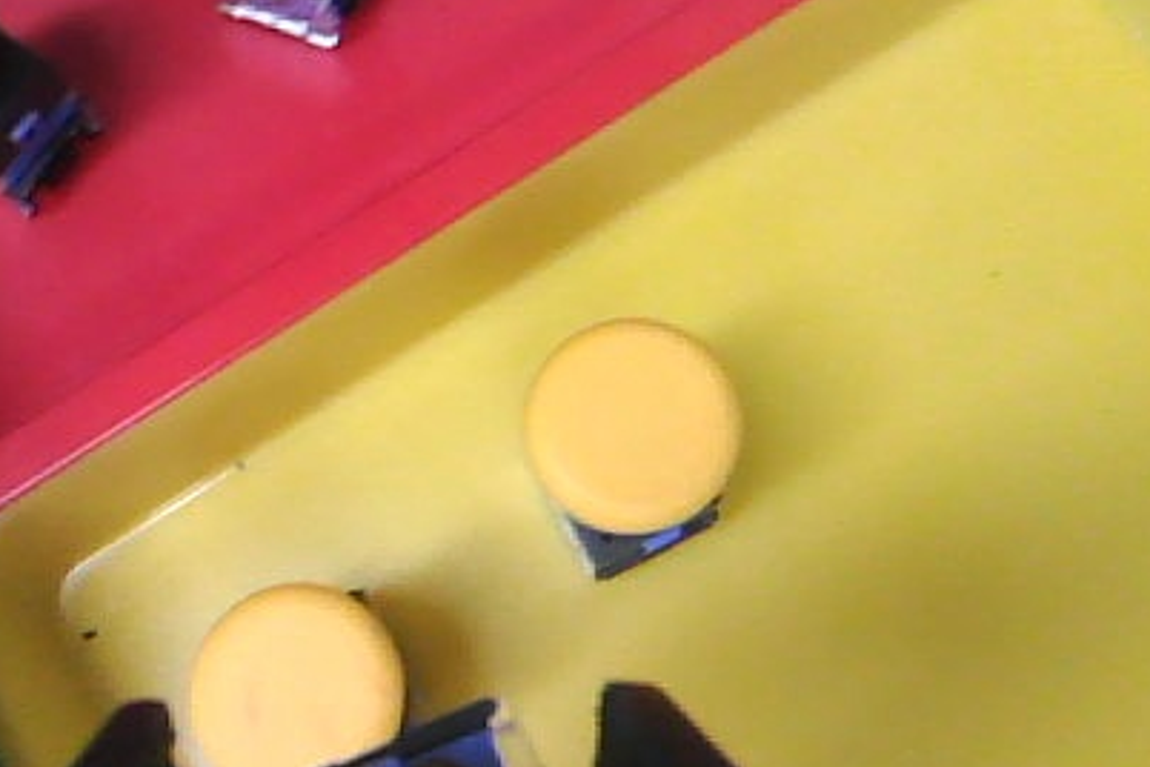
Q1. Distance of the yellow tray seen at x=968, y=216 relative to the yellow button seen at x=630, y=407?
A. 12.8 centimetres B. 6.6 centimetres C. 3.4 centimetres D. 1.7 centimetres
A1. A

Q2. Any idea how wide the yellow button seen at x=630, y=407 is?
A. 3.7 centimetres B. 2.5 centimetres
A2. A

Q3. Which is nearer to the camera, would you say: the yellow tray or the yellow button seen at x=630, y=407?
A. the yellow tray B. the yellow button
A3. B

